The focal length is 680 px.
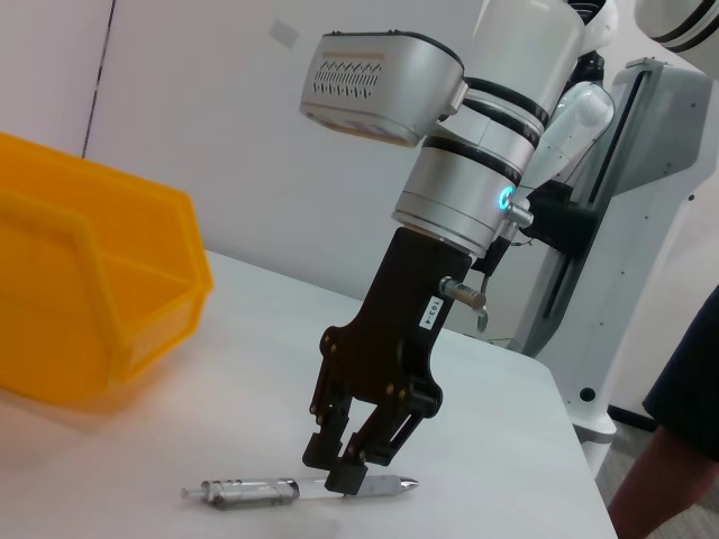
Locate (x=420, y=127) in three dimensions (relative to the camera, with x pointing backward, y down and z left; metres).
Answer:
(-0.314, -0.067, -0.031)

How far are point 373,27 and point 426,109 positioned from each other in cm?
47.8

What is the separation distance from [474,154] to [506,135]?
0.018 m

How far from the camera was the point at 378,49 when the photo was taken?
12.41 inches

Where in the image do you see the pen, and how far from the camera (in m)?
(248, 491), 0.374 m

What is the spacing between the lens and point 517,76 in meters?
0.334

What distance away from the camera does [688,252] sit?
2.633m

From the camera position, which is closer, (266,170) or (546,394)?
(546,394)

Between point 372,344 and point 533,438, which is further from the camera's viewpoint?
point 533,438

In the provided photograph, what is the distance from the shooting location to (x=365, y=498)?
16.11 inches

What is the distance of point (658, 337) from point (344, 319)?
7.813ft

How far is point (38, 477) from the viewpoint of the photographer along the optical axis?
13.43 inches

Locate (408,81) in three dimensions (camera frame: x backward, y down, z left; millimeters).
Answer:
(-305, -85, -25)

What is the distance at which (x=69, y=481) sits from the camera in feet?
1.135

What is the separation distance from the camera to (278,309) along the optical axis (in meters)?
0.675

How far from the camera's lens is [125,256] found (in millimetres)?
494

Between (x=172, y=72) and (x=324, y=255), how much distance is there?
0.903 feet

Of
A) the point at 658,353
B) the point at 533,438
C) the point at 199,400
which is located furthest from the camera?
the point at 658,353
